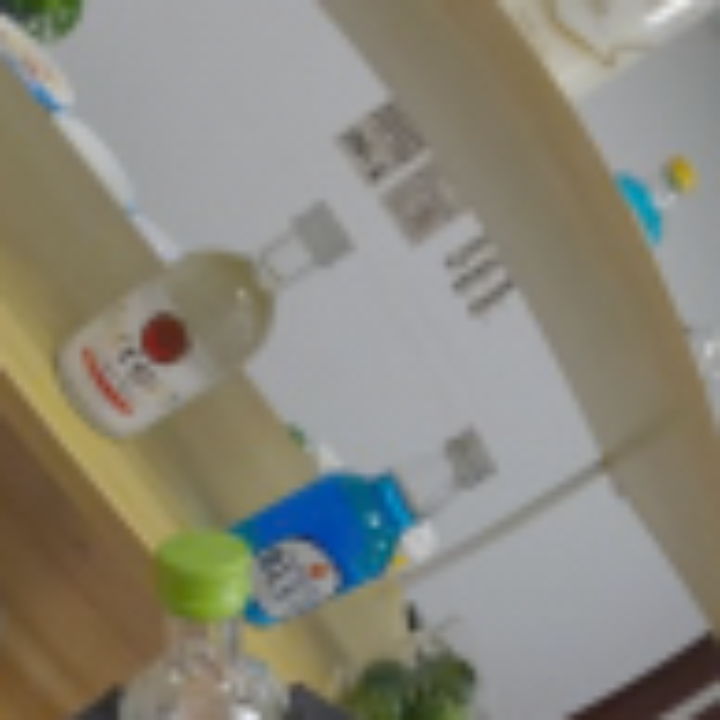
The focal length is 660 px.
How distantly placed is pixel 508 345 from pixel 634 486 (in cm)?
180.6

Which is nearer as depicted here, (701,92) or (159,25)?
(159,25)

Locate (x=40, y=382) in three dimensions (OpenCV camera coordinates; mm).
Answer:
(-95, 6, 179)

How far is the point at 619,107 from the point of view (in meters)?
1.900

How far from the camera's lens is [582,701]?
2.585m

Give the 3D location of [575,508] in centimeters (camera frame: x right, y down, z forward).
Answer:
(82.2, 52.7, 227.8)

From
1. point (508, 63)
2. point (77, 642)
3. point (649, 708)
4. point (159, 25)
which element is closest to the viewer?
point (508, 63)

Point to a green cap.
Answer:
(204, 575)

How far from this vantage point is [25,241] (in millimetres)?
217

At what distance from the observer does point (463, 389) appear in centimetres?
212.7

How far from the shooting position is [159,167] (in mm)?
1872

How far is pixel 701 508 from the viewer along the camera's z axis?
0.667 ft

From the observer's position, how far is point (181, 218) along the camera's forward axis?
192.6 cm

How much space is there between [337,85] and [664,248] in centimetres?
120.6

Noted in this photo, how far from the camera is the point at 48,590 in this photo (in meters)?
0.335

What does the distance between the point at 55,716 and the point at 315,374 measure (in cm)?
181.3

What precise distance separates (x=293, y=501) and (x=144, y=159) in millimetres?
1885

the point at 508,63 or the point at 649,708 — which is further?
the point at 649,708
